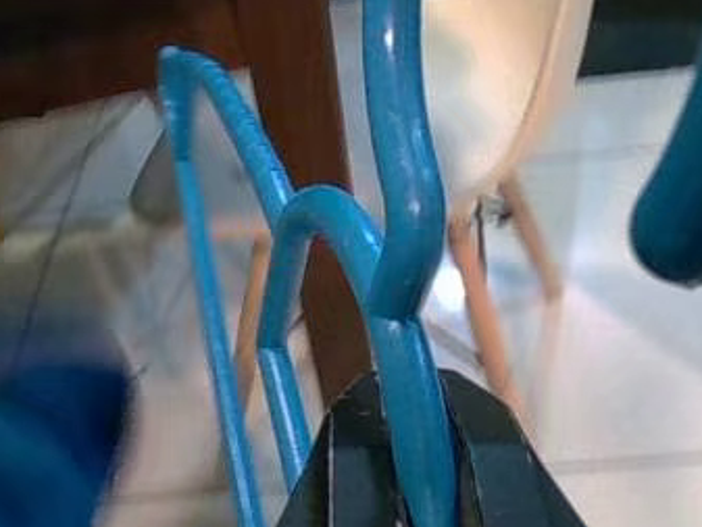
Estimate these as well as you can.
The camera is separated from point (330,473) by 7.7 cm.
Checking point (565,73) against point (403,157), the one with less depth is point (403,157).
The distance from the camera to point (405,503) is 7.7 cm.
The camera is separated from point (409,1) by 7.4 cm.
